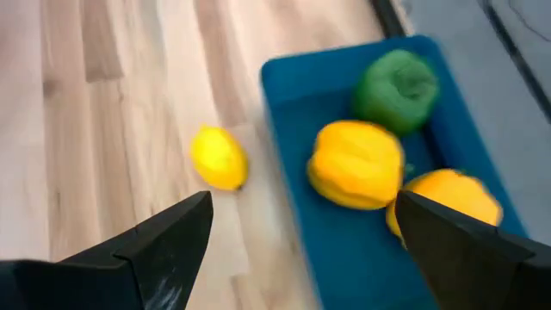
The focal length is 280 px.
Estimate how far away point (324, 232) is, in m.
0.282
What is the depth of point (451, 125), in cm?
27.9
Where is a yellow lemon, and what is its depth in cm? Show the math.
Pixel: (219, 158)
Endpoints: (196, 136), (243, 183)
Span in the image = √((243 − 196)² + (183 − 136)²) = 66 px
True span ≈ 6.2 cm
Distance = focal length × true span ÷ span in the image = 280 × 6.2 ÷ 66 = 26.3 cm
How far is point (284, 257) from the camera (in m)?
0.272
